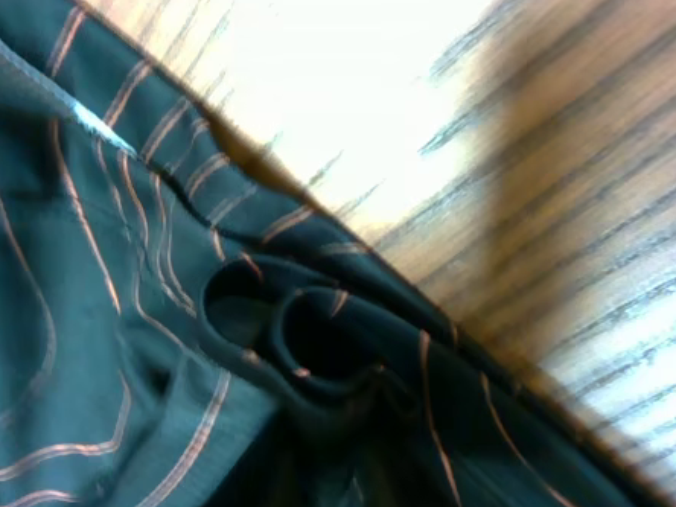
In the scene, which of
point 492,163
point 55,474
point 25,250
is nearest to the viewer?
point 492,163

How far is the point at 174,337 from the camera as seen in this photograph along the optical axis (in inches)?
3.96

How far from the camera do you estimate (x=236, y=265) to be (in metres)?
0.09

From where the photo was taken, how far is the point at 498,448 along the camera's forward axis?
89mm

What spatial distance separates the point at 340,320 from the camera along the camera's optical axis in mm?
88

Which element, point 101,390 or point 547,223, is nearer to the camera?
point 547,223

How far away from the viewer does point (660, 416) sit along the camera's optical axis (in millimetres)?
84

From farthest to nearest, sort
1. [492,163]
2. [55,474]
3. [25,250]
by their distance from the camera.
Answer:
[55,474]
[25,250]
[492,163]

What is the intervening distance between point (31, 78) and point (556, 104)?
0.10 meters

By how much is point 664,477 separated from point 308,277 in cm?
7.2

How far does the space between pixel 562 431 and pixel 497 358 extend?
0.02m

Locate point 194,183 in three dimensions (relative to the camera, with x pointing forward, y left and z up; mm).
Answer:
(91, 27, 13)

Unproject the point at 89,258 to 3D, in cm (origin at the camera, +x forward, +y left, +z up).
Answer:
(10.4, 5.3, -0.1)

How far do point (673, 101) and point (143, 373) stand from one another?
0.11 meters

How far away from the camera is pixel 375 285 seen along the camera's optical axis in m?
0.09

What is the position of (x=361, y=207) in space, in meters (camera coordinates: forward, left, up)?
(0.086, -0.004, 0.008)

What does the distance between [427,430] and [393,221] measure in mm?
39

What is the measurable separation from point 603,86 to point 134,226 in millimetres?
85

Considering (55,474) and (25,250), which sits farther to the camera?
(55,474)

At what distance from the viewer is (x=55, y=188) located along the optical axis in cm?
10.0

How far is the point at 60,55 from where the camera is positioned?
9.2 cm

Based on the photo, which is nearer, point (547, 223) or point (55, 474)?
point (547, 223)

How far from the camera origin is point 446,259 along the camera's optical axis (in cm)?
8.5
